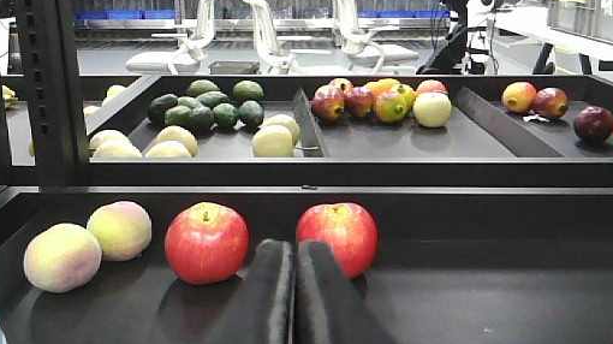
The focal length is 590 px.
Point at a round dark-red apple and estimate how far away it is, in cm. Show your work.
Pixel: (345, 226)
Endpoints: (309, 208), (374, 255)
Size in the image = sqrt((374 - 309)^2 + (255 - 208)^2) = 80 px
Physical size ≈ 9.5 cm
Depth = focal length * physical size / size in the image = 590 * 9.5 / 80 = 70.1 cm
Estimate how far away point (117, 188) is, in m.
0.818
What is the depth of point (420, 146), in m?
1.212
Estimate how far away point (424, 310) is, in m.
0.653
